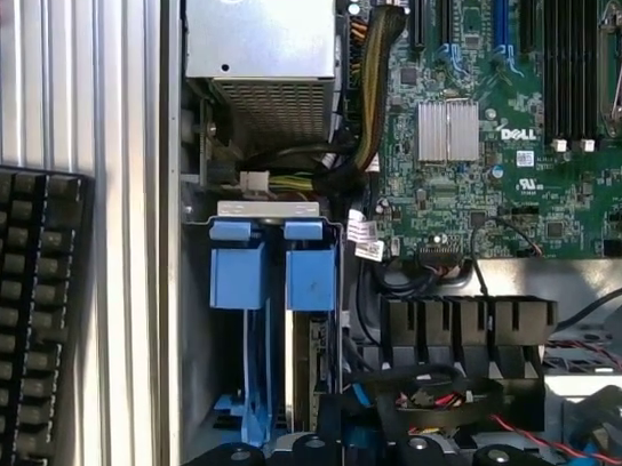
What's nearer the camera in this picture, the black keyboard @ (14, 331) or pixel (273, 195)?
Pixel (273, 195).
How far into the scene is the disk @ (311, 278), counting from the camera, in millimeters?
193 millimeters.
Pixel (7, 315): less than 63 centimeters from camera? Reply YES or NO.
YES.
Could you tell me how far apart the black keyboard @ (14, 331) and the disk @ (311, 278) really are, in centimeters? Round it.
25 centimeters.
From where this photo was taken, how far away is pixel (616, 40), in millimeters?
325 millimeters.
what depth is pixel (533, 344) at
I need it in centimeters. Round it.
25 centimeters.
